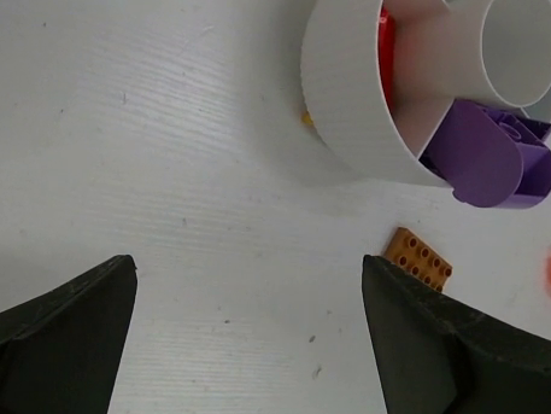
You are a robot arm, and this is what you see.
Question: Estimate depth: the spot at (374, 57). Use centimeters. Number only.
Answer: 22.8

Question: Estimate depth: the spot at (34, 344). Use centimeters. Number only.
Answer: 8.5

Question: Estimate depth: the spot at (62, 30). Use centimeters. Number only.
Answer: 24.7

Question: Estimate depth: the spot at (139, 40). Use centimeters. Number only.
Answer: 26.5

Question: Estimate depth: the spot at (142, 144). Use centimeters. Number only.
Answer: 27.2

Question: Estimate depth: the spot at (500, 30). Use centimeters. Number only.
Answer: 26.4

